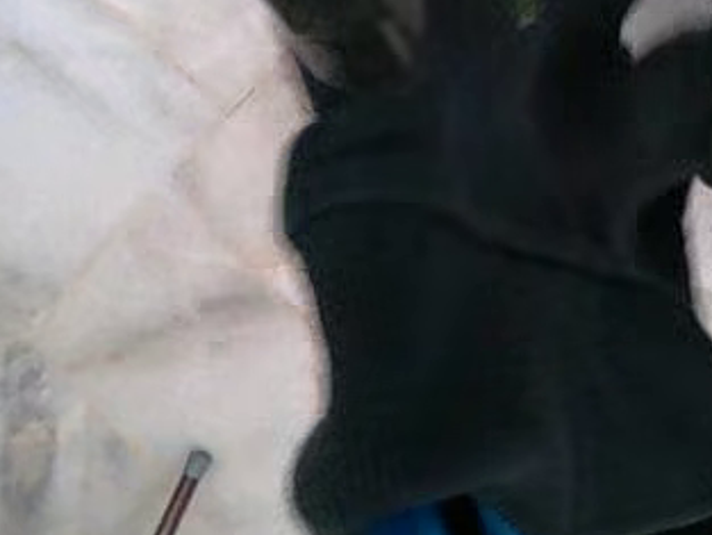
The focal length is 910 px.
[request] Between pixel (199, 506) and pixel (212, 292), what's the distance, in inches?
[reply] 11.0in.
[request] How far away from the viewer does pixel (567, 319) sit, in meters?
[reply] 0.115m.
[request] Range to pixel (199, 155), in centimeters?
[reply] 94.2cm.
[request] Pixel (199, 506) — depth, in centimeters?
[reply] 112.2cm.
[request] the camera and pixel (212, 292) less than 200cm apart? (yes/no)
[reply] Yes.
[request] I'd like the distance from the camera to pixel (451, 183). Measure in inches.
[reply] 4.2in.
